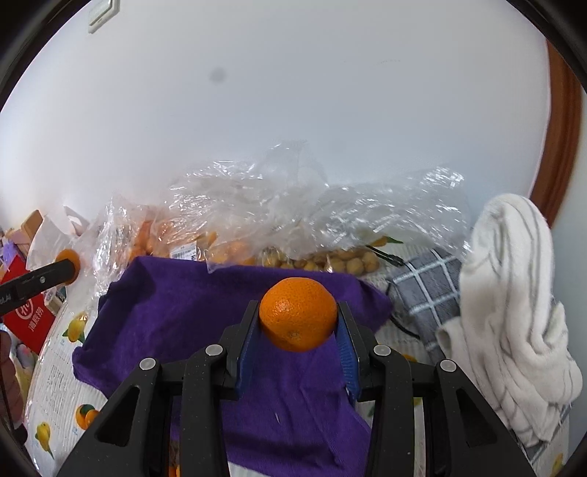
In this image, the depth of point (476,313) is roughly 173 millimetres.
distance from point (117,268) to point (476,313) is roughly 492 millimetres
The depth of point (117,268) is 283 millimetres.
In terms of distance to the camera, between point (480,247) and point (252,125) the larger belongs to point (252,125).
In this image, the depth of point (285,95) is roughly 241 millimetres.
